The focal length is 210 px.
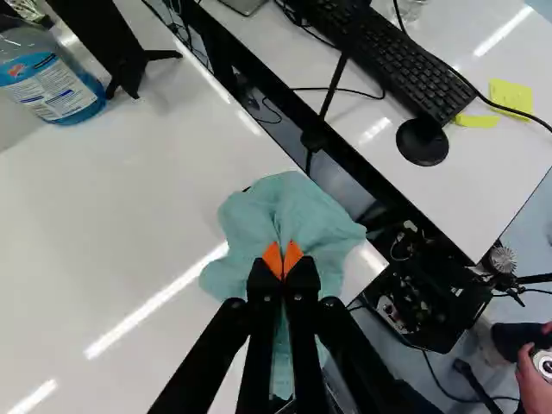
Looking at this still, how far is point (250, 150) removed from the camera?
344 mm

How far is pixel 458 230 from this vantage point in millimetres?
313

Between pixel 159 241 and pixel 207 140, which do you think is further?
pixel 207 140

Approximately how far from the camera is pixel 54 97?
0.295 m

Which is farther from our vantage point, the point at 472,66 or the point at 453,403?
the point at 453,403

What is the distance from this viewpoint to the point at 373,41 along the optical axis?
0.364 metres

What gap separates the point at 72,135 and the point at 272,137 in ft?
1.125

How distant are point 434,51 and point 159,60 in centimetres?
52.4

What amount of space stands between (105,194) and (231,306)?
33.2cm

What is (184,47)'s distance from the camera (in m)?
0.391

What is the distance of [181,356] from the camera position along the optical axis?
27.2cm

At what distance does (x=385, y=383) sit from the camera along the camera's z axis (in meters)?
0.083

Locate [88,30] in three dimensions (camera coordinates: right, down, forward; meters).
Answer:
(-0.225, -0.213, 0.226)

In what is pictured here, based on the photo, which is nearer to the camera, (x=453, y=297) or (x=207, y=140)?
(x=207, y=140)

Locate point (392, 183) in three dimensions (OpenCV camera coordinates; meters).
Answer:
(0.173, -0.050, 0.329)

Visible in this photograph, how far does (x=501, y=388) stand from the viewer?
92.8 centimetres

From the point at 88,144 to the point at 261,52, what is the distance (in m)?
0.345
